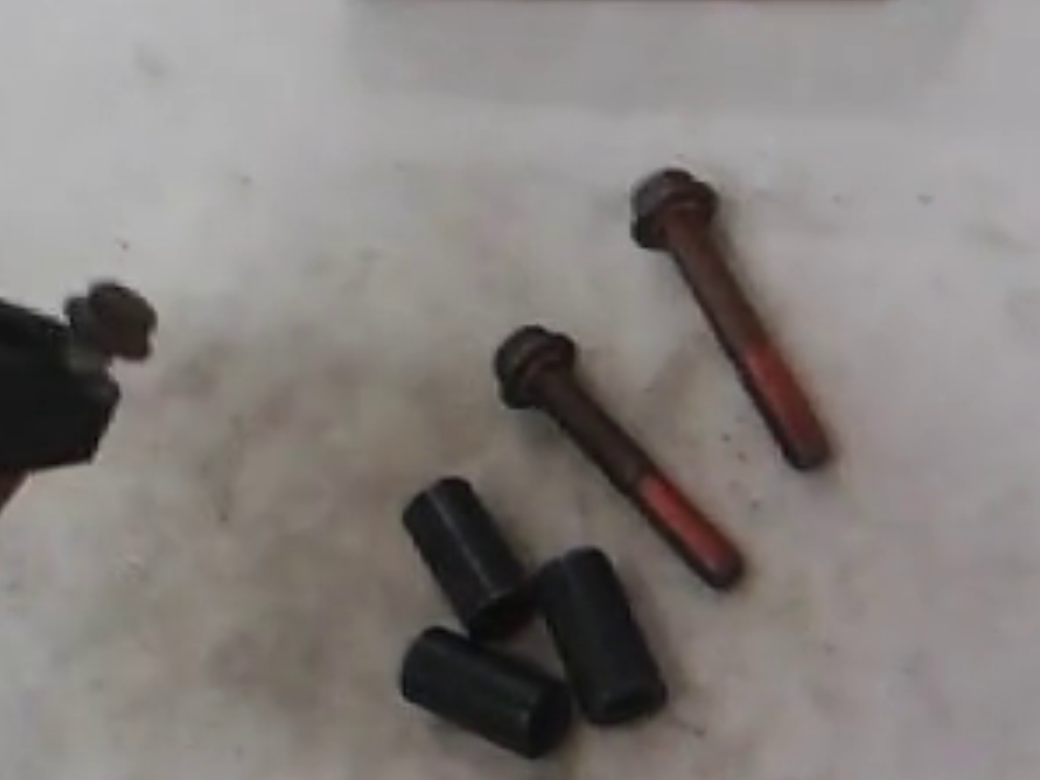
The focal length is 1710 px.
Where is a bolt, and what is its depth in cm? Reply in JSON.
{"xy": [677, 211], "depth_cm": 37.8}
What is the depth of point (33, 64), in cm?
51.3
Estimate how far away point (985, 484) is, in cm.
33.8
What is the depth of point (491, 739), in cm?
36.1
